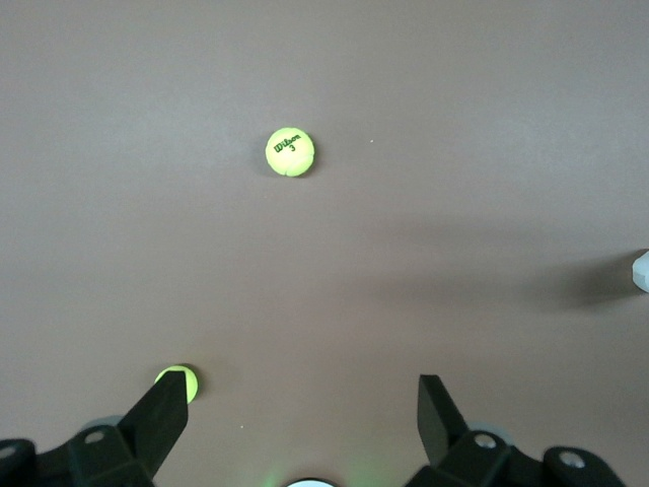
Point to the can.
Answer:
[642,272]

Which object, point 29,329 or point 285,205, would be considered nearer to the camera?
point 285,205

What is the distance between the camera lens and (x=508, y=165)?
60.1 cm

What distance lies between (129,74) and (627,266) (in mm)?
831

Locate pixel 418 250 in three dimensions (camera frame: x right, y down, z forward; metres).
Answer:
(0.144, 0.003, 0.626)

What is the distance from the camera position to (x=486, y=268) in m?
0.630

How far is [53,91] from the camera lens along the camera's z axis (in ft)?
1.921

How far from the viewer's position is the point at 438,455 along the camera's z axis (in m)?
0.127

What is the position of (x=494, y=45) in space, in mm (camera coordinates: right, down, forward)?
(243, -296, 569)

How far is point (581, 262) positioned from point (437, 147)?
0.300 metres

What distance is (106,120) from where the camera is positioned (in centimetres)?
59.3

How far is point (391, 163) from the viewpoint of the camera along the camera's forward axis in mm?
602

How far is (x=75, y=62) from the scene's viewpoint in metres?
0.578

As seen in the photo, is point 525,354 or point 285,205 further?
point 525,354

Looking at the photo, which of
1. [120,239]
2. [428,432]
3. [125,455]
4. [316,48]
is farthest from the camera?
[120,239]

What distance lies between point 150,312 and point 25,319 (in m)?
0.212

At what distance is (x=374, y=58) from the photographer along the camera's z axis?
57.4 centimetres

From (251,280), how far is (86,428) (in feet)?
1.334
